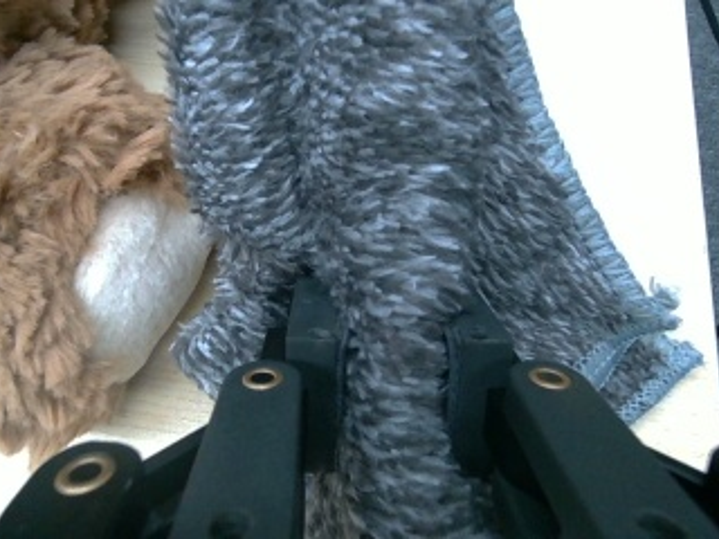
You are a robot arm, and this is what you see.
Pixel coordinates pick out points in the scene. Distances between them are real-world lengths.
direct distance the spot at pixel column 412, row 510–the spot at pixel column 326, row 389: 2.4 centimetres
direct distance the spot at pixel column 450, row 430–the spot at pixel column 340, row 169: 4.8 centimetres
direct distance the spot at pixel column 356, row 432–the spot at pixel column 520, row 46: 7.7 centimetres
depth reading for the spot at pixel column 340, row 169: 8.5 centimetres
viewer distance to the spot at pixel column 551, row 414: 6.6 centimetres
